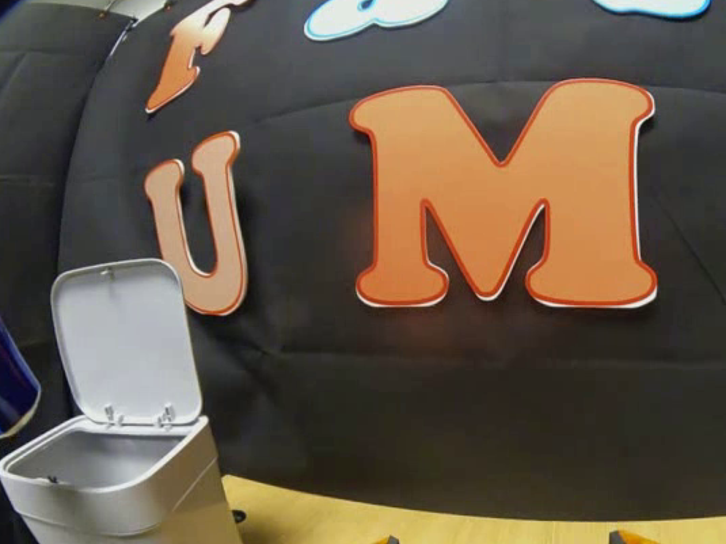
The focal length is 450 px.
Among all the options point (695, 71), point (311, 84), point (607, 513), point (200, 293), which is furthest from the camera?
point (200, 293)

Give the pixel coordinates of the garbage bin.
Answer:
(121, 521)

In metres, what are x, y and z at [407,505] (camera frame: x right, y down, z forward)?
(0.048, 0.385, 0.552)

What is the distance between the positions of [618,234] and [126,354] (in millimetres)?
543

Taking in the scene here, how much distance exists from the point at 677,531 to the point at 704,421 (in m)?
0.195

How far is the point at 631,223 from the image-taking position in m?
0.372

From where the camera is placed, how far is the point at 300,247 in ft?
1.847

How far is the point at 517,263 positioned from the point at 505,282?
0.089 ft

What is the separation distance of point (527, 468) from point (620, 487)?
131 mm

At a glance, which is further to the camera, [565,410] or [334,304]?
[334,304]

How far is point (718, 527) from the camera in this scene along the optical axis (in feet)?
1.078

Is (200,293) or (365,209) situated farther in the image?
(200,293)

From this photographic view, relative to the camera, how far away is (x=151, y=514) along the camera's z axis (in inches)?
10.47

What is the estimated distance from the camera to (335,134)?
534mm

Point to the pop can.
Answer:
(4, 369)

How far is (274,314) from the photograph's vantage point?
59.3cm

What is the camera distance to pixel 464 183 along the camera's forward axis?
0.448 m

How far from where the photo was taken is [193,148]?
0.664 metres

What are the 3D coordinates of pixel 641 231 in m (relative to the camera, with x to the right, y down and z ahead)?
(0.272, -0.058, 0.371)
